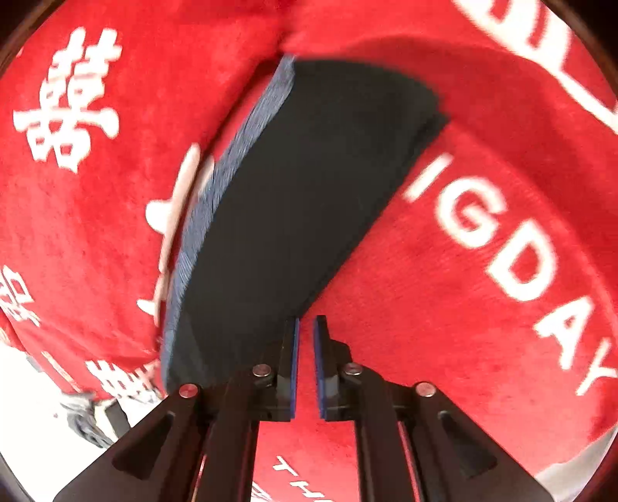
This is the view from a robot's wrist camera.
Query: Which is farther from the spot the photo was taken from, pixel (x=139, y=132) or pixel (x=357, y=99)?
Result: pixel (x=139, y=132)
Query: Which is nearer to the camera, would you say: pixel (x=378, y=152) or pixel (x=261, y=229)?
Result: pixel (x=378, y=152)
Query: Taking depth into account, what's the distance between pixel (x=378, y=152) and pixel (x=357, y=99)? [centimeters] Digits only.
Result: 3.9
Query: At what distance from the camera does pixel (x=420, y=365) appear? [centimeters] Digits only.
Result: 10.8
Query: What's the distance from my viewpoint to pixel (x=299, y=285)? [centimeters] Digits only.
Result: 14.8
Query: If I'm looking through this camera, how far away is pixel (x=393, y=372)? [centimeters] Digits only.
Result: 11.8
